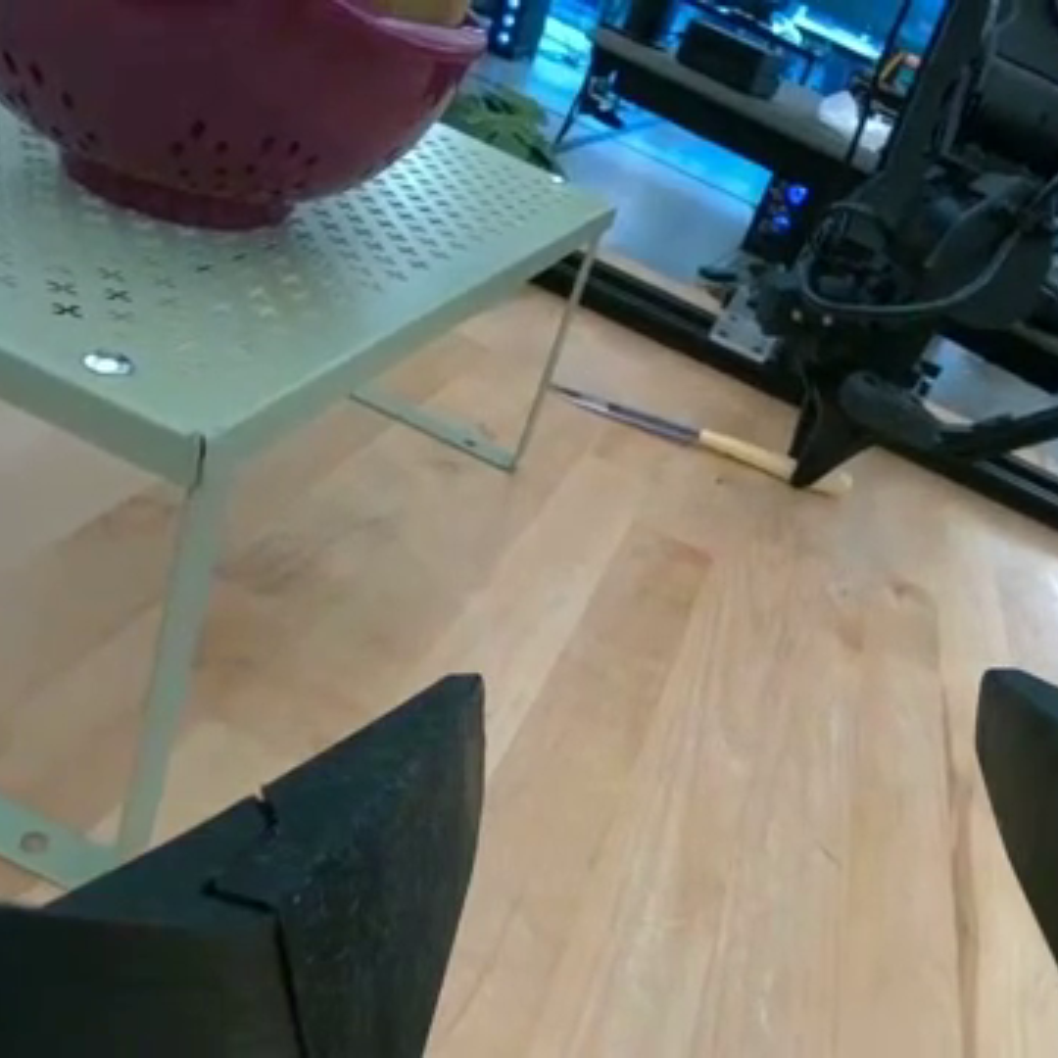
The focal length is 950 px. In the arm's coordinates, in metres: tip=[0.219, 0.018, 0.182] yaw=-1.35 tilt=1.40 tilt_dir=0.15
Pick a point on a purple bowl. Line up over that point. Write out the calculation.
Purple bowl: pixel (224, 107)
Spot straight below the gripper: below the picture
Offset right in the picture ≈ -0.115 m
Offset up in the picture ≈ 0.154 m
Picture right, in the arm's axes = (cos(yaw), sin(yaw)) = (cos(-1.35), sin(-1.35)) = (0.219, -0.976)
Picture up, in the arm's axes = (-sin(yaw), cos(yaw)) = (0.976, 0.219)
Move = offset right * picture right + offset up * picture up = -0.115 * (0.219, -0.976) + 0.154 * (0.976, 0.219) = (0.125, 0.146) m
Goal = tip + move = (0.219, 0.018) + (0.125, 0.146) = (0.344, 0.164) m
Distance to move = sqrt(0.125^2 + 0.146^2) = 0.192 m
Lined up before the move (within 0.02 m)? 0.192 >= 0.02, so no
